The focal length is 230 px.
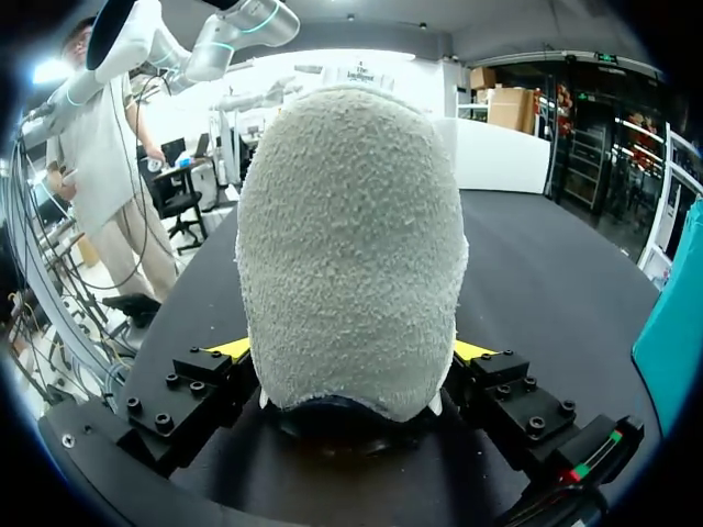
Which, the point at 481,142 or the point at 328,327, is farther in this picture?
the point at 481,142

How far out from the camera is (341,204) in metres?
0.05

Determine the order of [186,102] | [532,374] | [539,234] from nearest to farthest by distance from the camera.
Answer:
1. [532,374]
2. [539,234]
3. [186,102]

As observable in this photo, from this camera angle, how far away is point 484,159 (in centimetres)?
37.8

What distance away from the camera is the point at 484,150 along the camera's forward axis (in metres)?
0.37

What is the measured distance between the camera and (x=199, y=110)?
2.94 meters

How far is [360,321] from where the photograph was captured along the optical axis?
0.170 ft

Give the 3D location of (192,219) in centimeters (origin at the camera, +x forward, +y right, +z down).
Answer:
(198.7, -167.1, -42.1)

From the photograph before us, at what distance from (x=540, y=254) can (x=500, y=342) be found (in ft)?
0.53

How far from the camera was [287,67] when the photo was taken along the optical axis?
1036 millimetres

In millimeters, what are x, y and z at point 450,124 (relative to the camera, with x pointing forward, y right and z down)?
(354, 183, -252)

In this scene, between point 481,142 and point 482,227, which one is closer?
point 482,227

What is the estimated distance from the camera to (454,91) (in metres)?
3.62

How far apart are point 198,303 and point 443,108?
5.29 m

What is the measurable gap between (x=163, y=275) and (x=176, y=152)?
158.35 inches

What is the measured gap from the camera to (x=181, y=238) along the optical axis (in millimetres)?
1877

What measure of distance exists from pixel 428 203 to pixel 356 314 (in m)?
0.03

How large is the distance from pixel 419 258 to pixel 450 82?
5.46 m

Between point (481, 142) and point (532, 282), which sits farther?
point (481, 142)

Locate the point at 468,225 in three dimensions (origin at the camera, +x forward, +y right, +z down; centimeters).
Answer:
(26.7, 14.6, -4.3)

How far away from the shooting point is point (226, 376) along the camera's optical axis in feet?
0.21

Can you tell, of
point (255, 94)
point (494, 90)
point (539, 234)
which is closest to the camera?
point (539, 234)

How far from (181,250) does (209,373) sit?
2.21 metres
